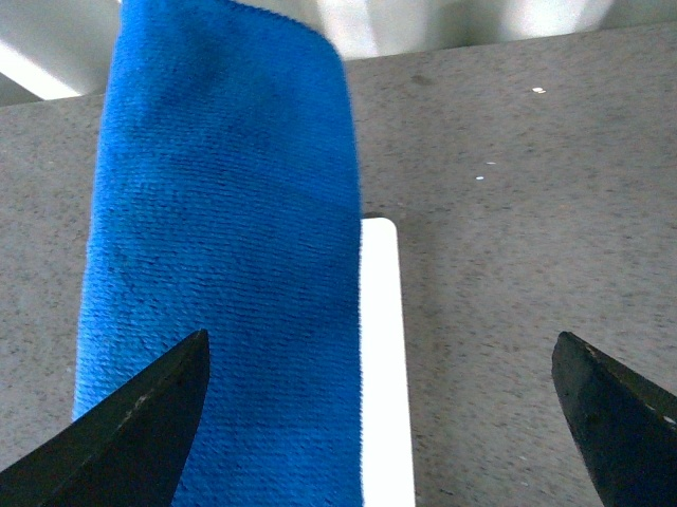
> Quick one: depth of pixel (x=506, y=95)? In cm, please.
I'd estimate 32.8 cm.
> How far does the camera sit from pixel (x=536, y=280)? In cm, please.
About 28.4 cm.
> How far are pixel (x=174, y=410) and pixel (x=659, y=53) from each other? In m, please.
Looks like 0.408 m.
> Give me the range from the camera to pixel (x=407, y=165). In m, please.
It's about 0.323 m away.
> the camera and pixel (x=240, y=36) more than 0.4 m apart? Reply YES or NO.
NO
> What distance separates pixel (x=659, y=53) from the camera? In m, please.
About 0.318 m from the camera.
